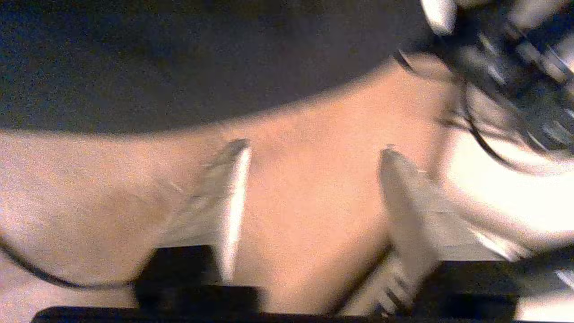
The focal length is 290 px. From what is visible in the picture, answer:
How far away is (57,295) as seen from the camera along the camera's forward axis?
0.454 metres

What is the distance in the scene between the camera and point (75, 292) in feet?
1.569
